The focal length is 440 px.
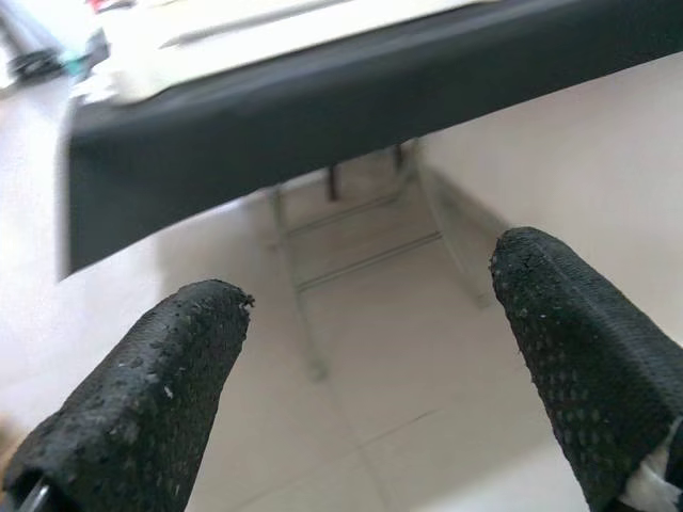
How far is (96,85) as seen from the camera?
18.60 inches

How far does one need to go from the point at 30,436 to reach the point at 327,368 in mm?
915

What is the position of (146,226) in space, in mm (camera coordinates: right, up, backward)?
(-208, 32, -469)

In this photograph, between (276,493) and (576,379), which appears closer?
(576,379)

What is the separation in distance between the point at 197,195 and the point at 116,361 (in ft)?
1.437

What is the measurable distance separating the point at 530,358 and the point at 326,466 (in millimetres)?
820

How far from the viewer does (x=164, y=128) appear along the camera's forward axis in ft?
1.407

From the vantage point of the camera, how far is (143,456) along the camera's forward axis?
6.0cm

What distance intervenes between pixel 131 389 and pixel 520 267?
74 mm

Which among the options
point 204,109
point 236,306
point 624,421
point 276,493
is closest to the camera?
point 624,421

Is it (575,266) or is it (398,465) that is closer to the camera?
(575,266)

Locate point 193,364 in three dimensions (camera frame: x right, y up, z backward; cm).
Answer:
(-2.5, -1.8, -7.4)

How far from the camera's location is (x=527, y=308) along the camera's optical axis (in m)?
0.085

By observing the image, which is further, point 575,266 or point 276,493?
point 276,493

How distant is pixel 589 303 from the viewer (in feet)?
0.231

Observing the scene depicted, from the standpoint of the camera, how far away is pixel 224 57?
0.492 meters

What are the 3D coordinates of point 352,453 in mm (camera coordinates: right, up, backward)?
(22, -373, -824)

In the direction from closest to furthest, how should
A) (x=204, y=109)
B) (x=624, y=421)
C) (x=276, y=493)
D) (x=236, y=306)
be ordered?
1. (x=624, y=421)
2. (x=236, y=306)
3. (x=204, y=109)
4. (x=276, y=493)

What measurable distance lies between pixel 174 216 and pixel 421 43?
0.340m

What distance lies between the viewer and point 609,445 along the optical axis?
6.4 cm

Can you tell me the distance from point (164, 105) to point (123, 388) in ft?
1.412

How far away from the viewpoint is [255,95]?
0.447 metres

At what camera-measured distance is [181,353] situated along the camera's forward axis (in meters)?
0.071
